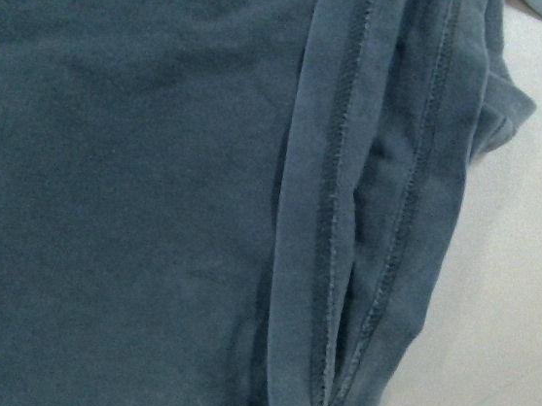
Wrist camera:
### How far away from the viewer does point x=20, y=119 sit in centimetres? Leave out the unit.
16.4

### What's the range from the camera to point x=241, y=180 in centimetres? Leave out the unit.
17.4

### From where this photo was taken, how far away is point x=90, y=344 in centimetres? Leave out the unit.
15.9

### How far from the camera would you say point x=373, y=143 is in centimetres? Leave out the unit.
17.4

